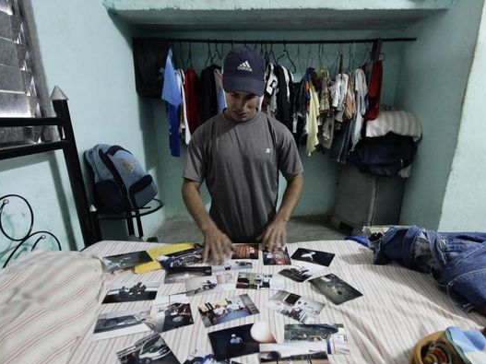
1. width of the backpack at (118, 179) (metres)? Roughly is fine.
About 0.27 metres
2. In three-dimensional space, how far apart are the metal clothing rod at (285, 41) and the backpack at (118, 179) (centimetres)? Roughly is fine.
About 139 centimetres
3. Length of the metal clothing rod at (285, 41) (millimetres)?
About 1688 millimetres
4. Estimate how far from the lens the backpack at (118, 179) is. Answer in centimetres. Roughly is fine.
About 153 centimetres
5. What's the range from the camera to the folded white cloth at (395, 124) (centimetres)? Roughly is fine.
About 212 centimetres
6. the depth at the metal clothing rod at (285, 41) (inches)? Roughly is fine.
About 84 inches
